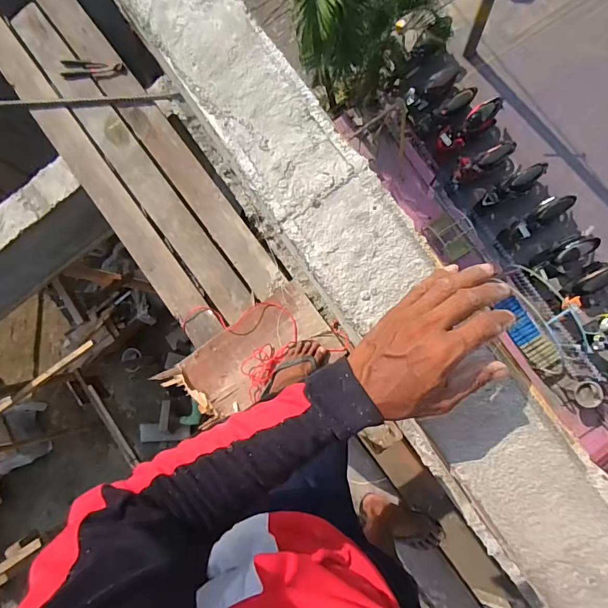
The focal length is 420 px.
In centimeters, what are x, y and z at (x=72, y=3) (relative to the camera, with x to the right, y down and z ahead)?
(-78.9, -102.5, 142.6)

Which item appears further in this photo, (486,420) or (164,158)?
(164,158)

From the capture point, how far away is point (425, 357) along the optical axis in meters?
0.339

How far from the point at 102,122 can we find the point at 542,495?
154.0 centimetres

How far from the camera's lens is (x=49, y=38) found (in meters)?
1.412

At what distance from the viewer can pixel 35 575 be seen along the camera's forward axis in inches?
10.36

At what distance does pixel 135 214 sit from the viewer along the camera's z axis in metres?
1.346

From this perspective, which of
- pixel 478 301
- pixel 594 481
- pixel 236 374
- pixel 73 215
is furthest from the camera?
pixel 73 215

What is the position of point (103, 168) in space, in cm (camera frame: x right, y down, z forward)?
(-65.5, -44.2, 136.9)

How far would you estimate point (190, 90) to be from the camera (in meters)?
0.507

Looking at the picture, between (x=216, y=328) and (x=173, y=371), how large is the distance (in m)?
0.183

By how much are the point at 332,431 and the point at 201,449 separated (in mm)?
115

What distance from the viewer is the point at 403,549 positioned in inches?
47.29

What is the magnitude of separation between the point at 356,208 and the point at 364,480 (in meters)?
0.984

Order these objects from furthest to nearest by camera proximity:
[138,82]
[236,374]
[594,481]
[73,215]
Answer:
[73,215], [138,82], [236,374], [594,481]

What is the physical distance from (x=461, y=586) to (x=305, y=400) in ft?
3.922

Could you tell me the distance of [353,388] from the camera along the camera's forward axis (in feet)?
1.188

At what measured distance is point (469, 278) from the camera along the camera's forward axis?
0.376m

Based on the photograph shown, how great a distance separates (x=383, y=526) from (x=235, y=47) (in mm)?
1074

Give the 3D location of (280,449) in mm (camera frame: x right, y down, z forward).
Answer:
(-20, 125, 359)

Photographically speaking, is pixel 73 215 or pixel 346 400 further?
pixel 73 215

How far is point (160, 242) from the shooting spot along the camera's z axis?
1.331 m

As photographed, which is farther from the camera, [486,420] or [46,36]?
[46,36]
